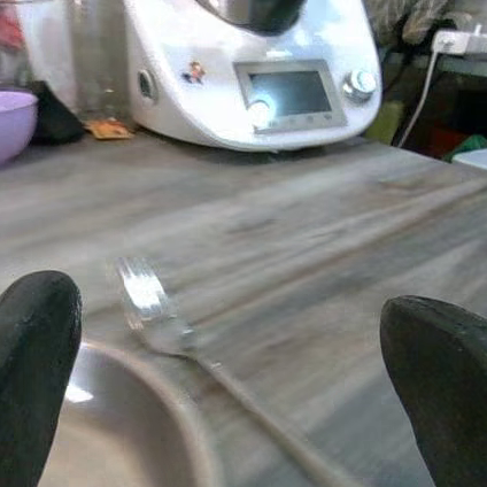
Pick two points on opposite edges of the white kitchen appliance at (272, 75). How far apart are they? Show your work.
Physical size ≈ 30.4 cm
Edge pixels: (129, 75), (379, 75)
Apparent size = 379 - 129 = 250 px
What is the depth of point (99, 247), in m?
0.337
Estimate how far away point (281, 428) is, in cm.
19.4
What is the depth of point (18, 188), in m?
0.444
